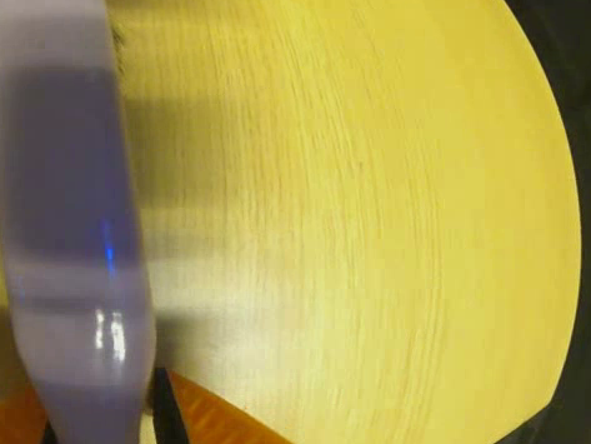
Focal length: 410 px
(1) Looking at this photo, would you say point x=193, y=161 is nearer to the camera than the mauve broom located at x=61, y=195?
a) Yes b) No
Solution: b
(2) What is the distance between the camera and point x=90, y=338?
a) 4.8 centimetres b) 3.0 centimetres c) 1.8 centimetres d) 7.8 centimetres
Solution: d
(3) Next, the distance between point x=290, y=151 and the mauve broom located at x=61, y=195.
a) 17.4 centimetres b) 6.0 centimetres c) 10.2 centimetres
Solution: c
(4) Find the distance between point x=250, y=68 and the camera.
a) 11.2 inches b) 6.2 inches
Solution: b
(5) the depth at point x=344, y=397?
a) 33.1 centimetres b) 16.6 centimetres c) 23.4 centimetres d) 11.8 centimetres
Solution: b
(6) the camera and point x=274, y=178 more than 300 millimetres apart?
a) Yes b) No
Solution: b
